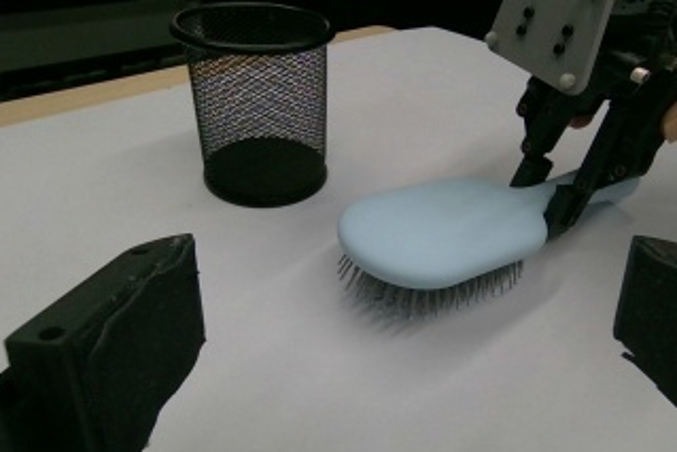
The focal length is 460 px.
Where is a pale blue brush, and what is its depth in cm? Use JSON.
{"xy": [440, 228], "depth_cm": 22.7}
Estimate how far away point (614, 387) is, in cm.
21.1
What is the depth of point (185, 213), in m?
0.281
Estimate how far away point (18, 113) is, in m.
0.393
